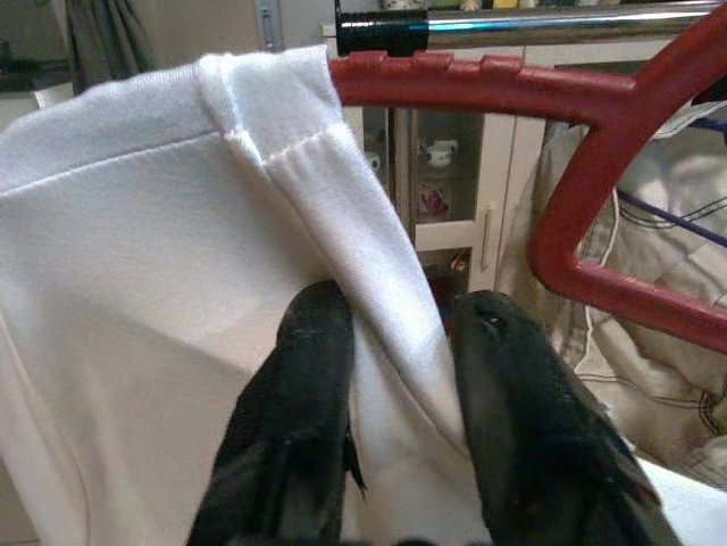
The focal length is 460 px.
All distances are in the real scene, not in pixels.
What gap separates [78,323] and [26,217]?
0.028 m

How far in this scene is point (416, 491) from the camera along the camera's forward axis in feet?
0.289

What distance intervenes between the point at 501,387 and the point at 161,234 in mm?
72

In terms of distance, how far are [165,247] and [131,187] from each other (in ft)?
0.045

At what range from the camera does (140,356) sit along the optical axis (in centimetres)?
11.3

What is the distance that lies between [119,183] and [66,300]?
0.116 feet

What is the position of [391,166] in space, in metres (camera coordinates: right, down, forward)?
(0.017, -0.079, 0.339)

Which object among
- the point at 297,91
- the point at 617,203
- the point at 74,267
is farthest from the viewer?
the point at 617,203

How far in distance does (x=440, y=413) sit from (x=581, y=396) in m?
0.027

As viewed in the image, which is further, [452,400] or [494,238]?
[494,238]

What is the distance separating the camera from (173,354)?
11.0 cm

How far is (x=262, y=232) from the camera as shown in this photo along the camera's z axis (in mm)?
91

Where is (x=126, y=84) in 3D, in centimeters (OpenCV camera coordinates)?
(-4.2, -3.3, 7.9)

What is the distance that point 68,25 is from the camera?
3.093 feet

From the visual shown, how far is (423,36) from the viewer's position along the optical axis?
0.932ft

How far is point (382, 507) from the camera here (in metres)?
0.090

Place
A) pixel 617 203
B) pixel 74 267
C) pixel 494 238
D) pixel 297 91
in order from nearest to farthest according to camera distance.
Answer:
pixel 297 91 → pixel 74 267 → pixel 617 203 → pixel 494 238

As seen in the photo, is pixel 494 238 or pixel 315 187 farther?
pixel 494 238

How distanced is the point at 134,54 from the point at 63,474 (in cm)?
107.2

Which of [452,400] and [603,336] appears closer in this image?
[452,400]

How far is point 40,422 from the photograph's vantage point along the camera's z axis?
4.90 inches

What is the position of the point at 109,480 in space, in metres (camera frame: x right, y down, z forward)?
(-0.078, 0.062, 0.138)

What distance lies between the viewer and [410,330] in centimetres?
8.4
